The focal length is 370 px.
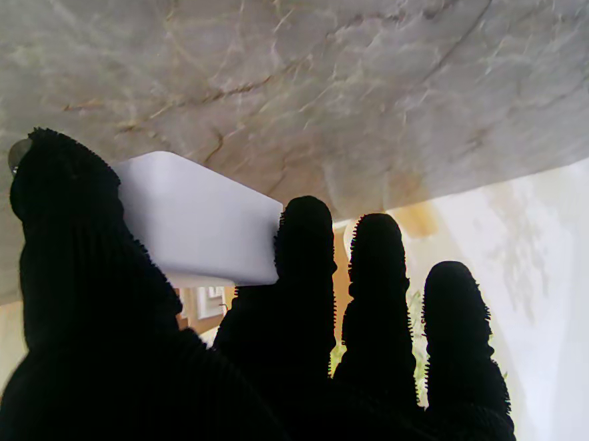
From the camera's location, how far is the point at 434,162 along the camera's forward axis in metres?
0.329

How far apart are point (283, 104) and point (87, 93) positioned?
9.2 centimetres

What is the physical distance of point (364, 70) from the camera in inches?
7.32

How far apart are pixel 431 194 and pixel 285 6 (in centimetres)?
33.8

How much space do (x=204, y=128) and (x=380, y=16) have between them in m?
0.103

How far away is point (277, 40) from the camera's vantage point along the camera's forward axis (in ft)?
0.502

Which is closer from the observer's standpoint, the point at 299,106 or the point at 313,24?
the point at 313,24

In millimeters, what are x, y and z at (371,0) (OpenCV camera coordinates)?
(31, -87, 145)

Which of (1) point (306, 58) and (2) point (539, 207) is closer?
(1) point (306, 58)

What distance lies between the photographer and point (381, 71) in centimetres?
18.9

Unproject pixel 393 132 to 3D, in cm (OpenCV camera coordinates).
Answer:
(7.0, -6.2, 25.8)

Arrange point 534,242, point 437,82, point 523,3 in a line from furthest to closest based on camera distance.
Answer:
1. point 534,242
2. point 437,82
3. point 523,3

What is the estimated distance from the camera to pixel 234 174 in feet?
0.853

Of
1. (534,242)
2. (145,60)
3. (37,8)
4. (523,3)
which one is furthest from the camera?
(534,242)

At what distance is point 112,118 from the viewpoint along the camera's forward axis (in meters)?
0.173

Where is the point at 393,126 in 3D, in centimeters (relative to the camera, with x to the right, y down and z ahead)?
(6.7, -6.4, 24.7)

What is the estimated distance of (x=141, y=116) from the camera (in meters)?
0.177

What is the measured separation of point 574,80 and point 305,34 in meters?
0.211

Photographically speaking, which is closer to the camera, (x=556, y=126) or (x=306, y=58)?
(x=306, y=58)

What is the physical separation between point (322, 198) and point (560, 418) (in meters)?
0.297

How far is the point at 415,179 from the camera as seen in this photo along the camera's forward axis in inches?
14.32

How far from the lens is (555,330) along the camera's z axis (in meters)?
0.362

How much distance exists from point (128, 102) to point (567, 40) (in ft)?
0.775
